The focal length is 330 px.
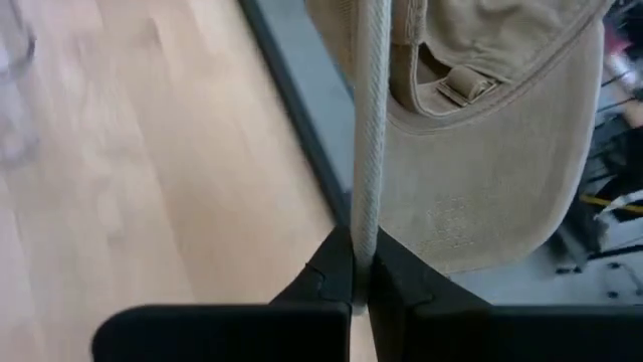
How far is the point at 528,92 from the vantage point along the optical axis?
153 mm

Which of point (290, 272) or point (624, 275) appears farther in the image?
point (624, 275)

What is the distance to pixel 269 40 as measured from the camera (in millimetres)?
413

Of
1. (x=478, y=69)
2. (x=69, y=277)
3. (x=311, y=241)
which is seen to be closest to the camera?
(x=478, y=69)

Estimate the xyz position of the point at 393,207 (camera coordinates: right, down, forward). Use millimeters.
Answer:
(33, 11, 151)

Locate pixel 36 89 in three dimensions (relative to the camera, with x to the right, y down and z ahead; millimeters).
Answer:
(-236, -77, 263)

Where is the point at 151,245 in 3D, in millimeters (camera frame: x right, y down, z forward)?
(-139, 51, 260)

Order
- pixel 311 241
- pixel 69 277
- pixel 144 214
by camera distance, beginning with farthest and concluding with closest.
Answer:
pixel 311 241
pixel 144 214
pixel 69 277

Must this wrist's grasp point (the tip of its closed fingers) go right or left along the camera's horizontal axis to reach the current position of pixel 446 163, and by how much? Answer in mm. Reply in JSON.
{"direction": "right", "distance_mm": 48}

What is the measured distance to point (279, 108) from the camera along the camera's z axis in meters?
0.388

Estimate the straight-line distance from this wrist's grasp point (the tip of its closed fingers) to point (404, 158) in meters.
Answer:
0.058

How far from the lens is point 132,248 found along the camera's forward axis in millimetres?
252

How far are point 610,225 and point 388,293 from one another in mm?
3162

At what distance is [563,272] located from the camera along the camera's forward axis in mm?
2284

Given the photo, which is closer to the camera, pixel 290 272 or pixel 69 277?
pixel 69 277

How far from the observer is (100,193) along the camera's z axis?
0.841 ft

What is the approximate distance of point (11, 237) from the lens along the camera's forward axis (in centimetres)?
21.8

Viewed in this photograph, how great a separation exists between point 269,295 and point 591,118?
0.851 feet

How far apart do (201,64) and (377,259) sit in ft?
1.147

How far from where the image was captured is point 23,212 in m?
0.227

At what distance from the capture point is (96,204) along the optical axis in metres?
0.252

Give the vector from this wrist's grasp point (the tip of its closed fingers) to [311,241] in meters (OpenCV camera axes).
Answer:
(-0.022, 0.042, 0.226)

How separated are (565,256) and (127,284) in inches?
115.76

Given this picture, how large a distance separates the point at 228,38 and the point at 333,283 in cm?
39.8

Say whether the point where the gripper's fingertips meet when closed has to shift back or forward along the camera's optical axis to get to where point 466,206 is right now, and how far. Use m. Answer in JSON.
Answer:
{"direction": "forward", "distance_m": 0.048}

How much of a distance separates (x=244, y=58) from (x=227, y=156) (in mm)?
140

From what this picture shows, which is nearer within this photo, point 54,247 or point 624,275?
point 54,247
